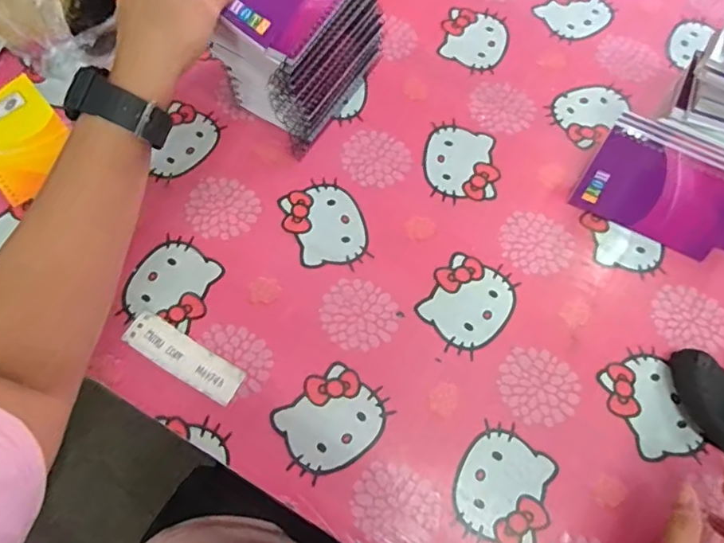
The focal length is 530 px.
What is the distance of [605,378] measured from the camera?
1.435 ft

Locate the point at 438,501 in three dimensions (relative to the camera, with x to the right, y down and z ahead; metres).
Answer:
(0.059, 0.176, 0.401)

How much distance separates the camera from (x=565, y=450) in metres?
0.416

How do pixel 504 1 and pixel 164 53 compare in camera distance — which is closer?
pixel 164 53

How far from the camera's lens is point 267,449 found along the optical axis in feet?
1.354

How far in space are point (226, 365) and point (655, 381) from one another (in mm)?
358

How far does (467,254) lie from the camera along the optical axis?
47.5 centimetres

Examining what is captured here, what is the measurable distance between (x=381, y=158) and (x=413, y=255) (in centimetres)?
10.7

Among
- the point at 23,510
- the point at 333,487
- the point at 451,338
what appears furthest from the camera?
the point at 451,338

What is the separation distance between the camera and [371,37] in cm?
49.9

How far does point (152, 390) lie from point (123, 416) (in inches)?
36.76

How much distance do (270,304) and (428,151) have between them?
0.214 m

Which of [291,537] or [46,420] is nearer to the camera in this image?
[46,420]

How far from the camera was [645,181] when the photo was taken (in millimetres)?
464

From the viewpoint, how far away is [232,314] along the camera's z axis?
1.481 feet

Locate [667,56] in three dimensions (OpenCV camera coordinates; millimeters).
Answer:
(334, -236, 571)

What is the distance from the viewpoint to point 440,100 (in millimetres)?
539

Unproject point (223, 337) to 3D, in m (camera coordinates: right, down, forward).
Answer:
(-0.117, 0.056, 0.445)

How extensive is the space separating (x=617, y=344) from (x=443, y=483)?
19.1cm

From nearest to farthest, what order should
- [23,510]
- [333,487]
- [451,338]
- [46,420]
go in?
[23,510] → [46,420] → [333,487] → [451,338]

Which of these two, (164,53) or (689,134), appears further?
(689,134)

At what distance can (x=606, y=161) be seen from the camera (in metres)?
0.468

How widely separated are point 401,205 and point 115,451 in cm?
106.6
